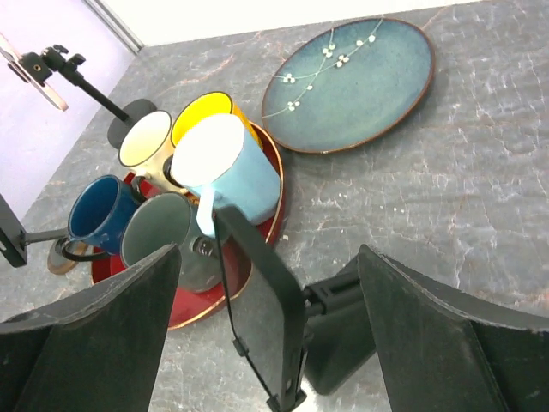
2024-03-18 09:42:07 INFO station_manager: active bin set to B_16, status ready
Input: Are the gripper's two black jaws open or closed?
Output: Open
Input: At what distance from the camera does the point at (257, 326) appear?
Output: Approximately 7.7 inches
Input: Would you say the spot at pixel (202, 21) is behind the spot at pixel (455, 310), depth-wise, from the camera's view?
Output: Yes
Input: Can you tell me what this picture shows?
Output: A black gripper reaches over a grey marbled surface holding a group of colourful mugs on a round red tray, with a teal plate decorated with a white-flowered branch nearby.
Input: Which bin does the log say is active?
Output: The active bin is B_16.
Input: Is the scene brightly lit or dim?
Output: Brightly lit
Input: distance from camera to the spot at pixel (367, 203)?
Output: Approximately 13.4 inches
